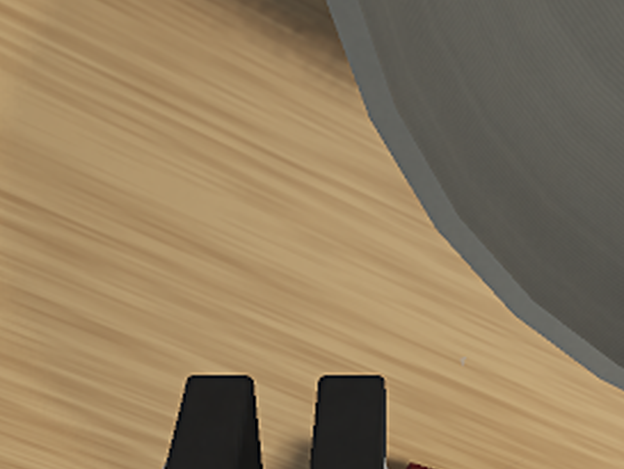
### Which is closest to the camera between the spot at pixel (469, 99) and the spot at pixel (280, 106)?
The spot at pixel (469, 99).

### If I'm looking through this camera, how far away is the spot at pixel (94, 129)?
Approximately 18.1 cm.

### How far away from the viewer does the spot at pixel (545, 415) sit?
Approximately 21.5 cm.

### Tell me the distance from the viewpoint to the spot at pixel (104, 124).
Approximately 18.1 cm.

